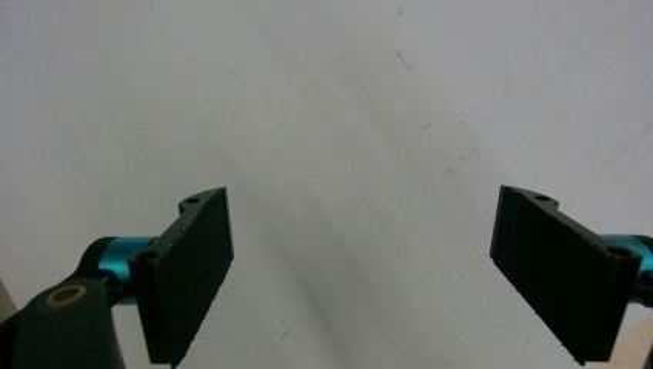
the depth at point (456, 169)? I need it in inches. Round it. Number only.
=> 7
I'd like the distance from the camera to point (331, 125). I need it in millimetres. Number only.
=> 184
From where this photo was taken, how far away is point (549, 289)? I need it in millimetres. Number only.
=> 79
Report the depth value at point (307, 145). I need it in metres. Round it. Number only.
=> 0.18
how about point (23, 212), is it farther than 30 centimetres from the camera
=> no
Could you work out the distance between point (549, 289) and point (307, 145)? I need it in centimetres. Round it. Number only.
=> 13
